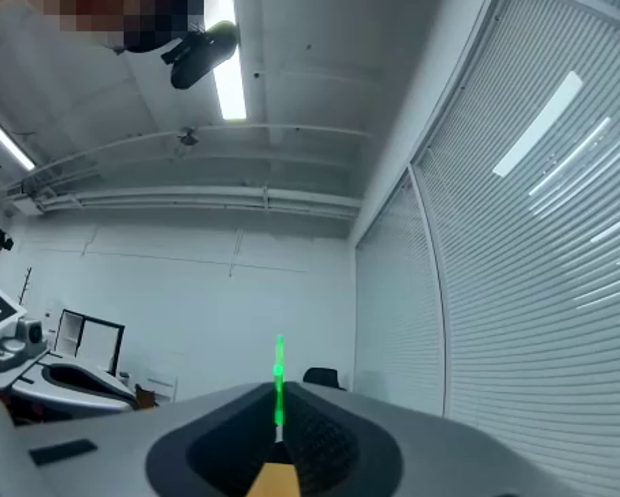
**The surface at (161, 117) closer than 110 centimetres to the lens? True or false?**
false

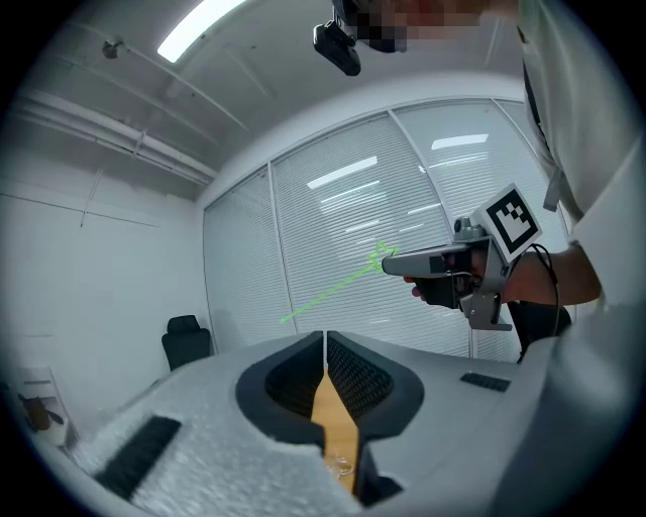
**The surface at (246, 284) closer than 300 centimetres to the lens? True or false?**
true

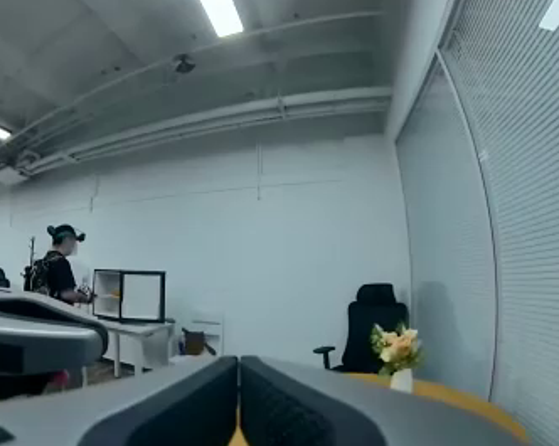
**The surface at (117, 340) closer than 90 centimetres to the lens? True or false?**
false

